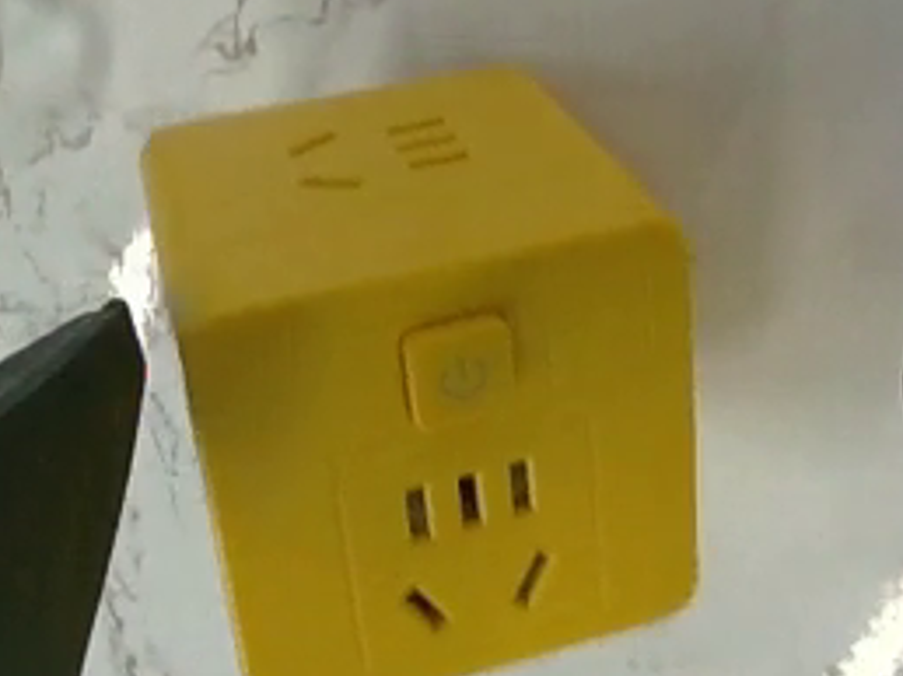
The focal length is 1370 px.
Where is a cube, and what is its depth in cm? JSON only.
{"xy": [442, 383], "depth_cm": 15.4}
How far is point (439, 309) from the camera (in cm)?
15.3
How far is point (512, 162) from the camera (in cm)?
17.4
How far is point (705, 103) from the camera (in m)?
0.197
